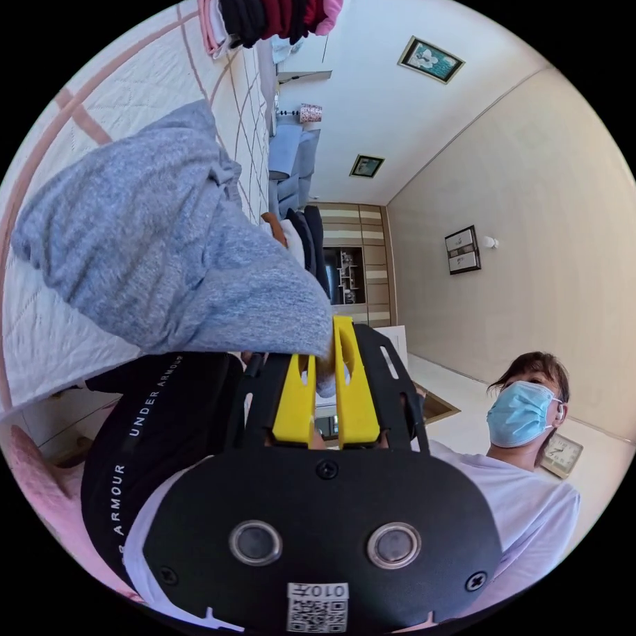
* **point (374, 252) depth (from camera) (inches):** 162.4
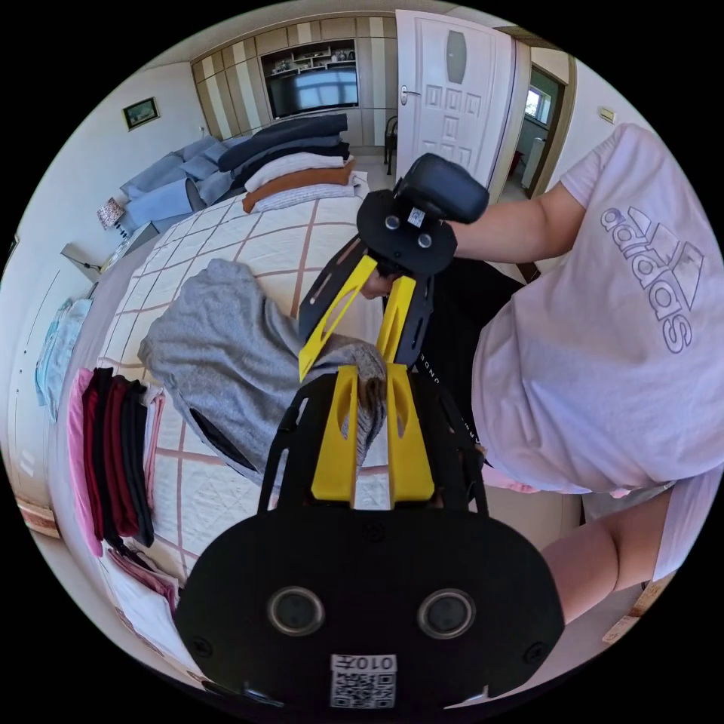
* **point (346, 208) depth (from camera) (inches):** 20.2
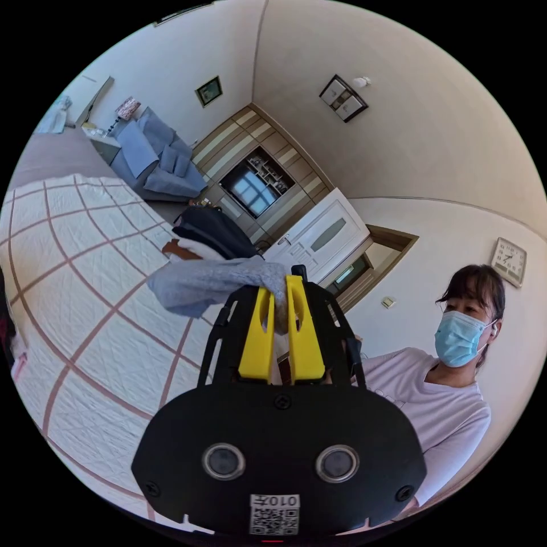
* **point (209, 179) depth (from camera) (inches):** 120.5
